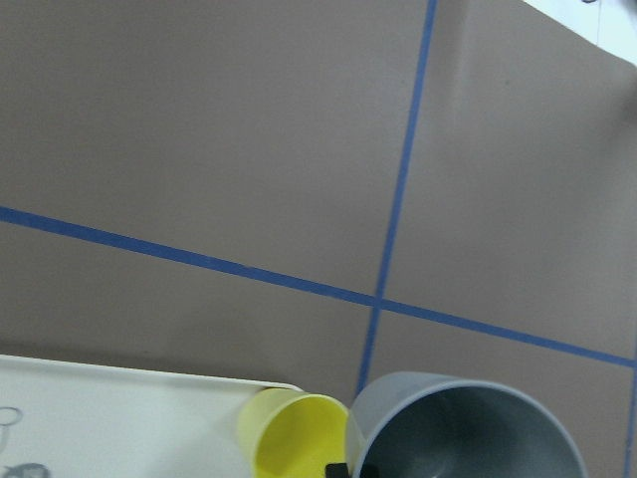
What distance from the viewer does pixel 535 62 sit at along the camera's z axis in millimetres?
565

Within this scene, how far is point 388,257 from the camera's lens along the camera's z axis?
1.476 ft

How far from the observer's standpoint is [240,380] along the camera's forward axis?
367 millimetres

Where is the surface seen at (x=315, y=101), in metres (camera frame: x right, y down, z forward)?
(-0.004, -0.132, 0.434)

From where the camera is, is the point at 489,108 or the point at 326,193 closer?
the point at 326,193

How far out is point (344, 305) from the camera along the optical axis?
42.5cm

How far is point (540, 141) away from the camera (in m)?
0.554

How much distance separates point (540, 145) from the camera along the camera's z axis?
1.817 ft

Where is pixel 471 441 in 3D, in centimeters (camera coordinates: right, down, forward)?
(7.7, 10.1, 23.3)

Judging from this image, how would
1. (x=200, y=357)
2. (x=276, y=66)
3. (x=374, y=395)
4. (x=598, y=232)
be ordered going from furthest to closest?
(x=598, y=232) > (x=276, y=66) > (x=200, y=357) > (x=374, y=395)

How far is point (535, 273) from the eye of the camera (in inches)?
20.88

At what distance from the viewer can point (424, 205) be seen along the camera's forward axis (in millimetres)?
474

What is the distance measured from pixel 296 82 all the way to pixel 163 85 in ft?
0.388

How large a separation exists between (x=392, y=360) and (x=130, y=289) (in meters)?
0.243

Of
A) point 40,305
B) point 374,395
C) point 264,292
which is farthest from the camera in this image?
point 264,292

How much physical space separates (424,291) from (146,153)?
0.286 metres

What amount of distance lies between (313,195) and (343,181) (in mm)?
36

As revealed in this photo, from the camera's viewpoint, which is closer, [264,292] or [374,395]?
[374,395]

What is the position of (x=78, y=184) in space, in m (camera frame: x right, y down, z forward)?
(-0.179, -0.042, 0.344)

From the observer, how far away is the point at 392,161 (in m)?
0.463

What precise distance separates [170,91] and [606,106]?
559 millimetres

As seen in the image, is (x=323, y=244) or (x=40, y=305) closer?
(x=40, y=305)

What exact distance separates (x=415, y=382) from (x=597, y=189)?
0.505m
